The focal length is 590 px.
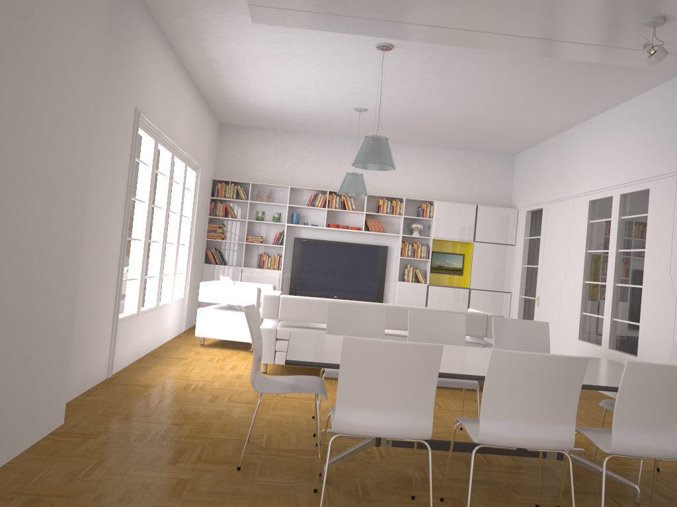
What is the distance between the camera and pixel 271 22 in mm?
5187

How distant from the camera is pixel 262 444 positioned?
392cm

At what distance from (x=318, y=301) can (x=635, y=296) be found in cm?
353

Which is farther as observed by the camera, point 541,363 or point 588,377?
point 588,377

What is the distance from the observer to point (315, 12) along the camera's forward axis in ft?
16.1

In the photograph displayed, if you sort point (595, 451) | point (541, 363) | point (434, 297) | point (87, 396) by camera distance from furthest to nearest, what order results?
point (434, 297)
point (87, 396)
point (595, 451)
point (541, 363)

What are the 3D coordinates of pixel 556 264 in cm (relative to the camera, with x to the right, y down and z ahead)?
(318, 34, 856)

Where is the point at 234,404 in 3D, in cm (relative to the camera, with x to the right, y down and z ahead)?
(-87, 136, 489)

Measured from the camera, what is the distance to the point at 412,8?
4650 mm

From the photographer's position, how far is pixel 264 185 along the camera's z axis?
33.8 feet

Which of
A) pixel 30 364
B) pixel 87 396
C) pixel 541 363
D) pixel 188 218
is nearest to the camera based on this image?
pixel 541 363

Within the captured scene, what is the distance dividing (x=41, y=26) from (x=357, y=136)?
7.55m

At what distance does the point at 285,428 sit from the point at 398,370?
1.91 metres

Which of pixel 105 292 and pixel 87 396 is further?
pixel 105 292

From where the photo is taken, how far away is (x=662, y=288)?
19.6 feet

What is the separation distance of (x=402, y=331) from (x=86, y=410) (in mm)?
3598

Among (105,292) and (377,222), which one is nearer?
(105,292)

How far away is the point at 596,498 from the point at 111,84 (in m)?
4.59

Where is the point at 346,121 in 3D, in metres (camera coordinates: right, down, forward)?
(0.12, -1.91, 9.36)

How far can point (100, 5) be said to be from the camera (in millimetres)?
3916

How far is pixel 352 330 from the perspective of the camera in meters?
4.71

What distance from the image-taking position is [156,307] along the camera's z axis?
23.0 feet

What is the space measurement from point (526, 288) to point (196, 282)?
5.55 metres
